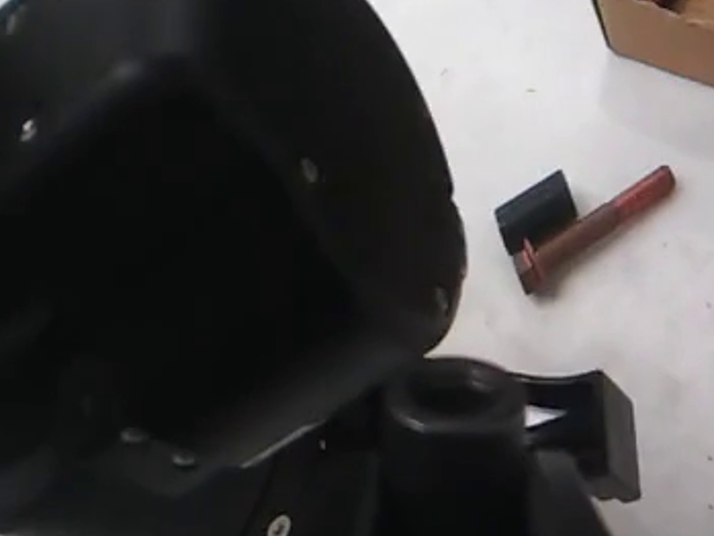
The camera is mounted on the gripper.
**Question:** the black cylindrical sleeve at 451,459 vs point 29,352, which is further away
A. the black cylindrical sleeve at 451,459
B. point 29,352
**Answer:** B

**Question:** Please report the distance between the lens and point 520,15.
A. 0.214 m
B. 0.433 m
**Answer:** B

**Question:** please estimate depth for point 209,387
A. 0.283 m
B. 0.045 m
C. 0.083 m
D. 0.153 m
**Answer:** D

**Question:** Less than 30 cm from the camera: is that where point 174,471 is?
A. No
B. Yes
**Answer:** B

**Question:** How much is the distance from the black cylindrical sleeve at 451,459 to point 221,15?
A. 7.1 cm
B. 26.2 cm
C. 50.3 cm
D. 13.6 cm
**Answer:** A

